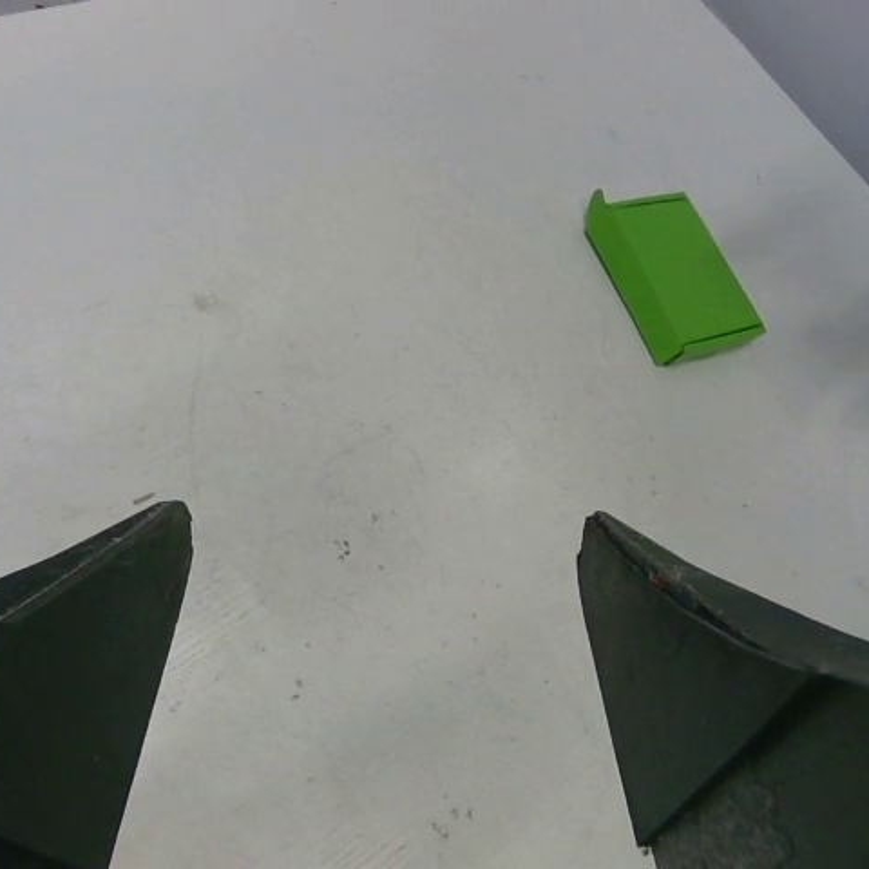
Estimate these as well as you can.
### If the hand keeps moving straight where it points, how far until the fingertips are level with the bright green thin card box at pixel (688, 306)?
31.6 cm

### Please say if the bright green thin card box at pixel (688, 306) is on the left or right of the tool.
right

